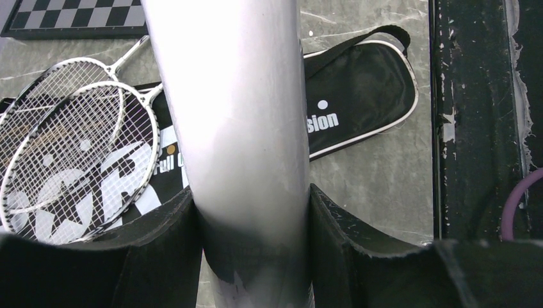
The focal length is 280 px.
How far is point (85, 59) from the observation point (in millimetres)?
404

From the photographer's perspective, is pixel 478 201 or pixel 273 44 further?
pixel 478 201

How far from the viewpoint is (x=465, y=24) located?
297 mm

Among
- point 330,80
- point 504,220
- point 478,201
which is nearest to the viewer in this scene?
point 504,220

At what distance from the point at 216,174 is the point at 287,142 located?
0.026 metres

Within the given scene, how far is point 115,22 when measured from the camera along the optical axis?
0.412 metres

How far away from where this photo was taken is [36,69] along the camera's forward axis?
0.462 meters

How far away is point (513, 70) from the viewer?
270 millimetres

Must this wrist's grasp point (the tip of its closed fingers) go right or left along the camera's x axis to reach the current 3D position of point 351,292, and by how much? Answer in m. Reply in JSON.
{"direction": "right", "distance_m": 0.027}

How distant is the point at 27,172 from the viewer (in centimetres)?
38.4

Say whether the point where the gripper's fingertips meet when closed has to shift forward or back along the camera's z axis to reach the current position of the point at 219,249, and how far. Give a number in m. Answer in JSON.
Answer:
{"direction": "back", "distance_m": 0.041}

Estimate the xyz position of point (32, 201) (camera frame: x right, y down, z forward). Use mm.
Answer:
(-321, 62, 368)

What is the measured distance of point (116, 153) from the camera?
1.173 feet

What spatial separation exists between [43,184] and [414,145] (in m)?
0.468

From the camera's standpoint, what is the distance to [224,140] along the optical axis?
0.089m

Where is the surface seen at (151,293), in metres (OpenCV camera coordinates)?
(-0.031, 0.036, 0.072)

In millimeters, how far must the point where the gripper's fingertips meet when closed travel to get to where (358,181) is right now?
165

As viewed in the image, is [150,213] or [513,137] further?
[513,137]

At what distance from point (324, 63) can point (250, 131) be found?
0.805ft

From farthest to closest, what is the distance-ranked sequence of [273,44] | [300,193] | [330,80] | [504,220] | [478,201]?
[330,80], [478,201], [504,220], [300,193], [273,44]

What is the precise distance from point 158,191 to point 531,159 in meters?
0.376

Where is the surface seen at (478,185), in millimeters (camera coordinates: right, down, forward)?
(192, 28, 254)

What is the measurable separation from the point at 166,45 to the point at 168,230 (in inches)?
2.19

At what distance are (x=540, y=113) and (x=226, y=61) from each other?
1.032 ft

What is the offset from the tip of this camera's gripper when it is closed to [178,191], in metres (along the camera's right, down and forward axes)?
(-0.100, 0.023, 0.166)

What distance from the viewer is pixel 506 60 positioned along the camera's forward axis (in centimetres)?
27.5

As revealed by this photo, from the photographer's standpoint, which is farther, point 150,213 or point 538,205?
point 538,205
